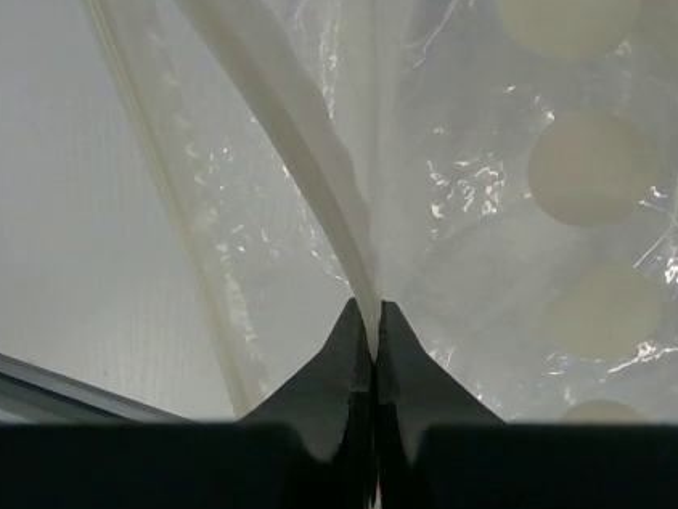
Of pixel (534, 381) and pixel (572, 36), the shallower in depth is pixel (572, 36).
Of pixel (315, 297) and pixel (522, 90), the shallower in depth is pixel (522, 90).
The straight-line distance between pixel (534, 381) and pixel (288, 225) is 5.1 in.
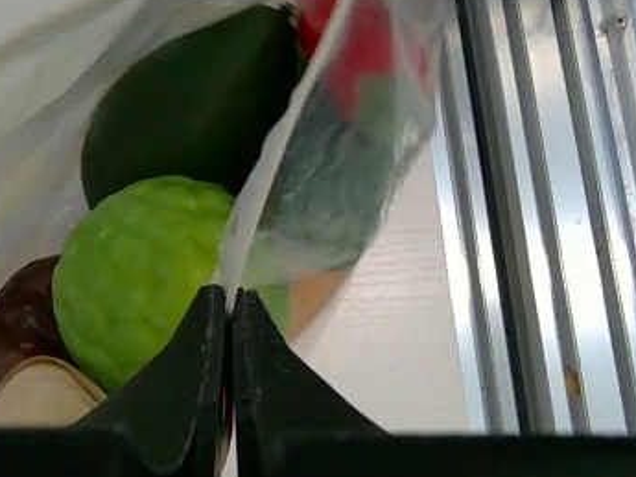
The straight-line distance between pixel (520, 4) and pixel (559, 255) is 5.6 in.
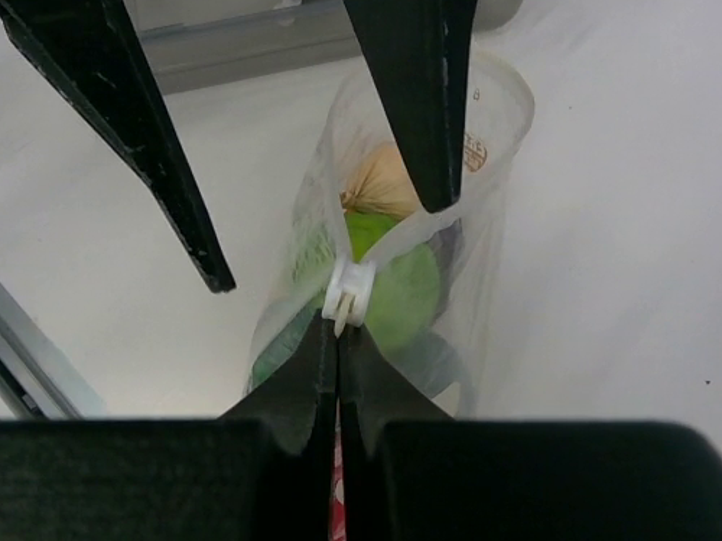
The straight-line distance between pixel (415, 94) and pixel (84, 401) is 13.3 in.
